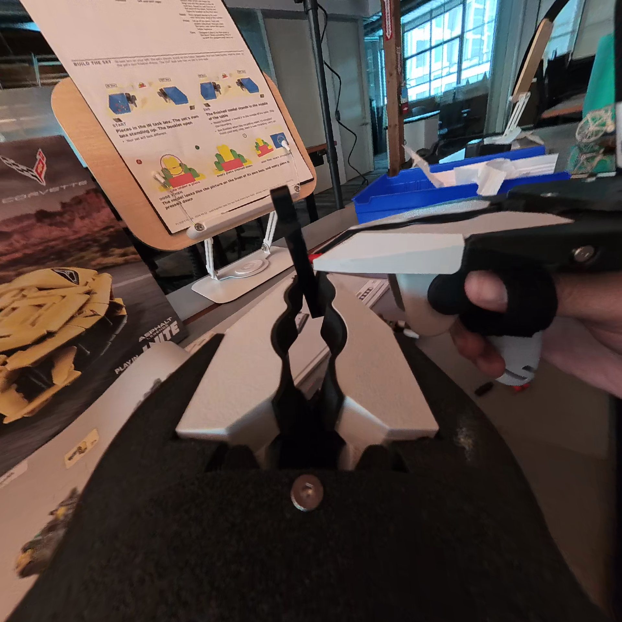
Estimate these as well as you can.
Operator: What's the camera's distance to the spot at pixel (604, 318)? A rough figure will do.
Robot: 11 cm, roughly.
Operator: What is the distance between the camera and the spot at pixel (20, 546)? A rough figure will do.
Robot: 20 cm or so.
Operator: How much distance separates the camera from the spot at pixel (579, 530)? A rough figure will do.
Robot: 14 cm from the camera.
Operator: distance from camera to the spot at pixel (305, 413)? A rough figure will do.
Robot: I'd estimate 23 cm.
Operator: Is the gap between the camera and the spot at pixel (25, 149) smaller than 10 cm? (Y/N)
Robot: N
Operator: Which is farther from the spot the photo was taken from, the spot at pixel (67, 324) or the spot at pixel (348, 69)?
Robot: The spot at pixel (348, 69) is more distant.
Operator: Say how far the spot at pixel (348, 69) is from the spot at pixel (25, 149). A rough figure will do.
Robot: Around 605 cm.
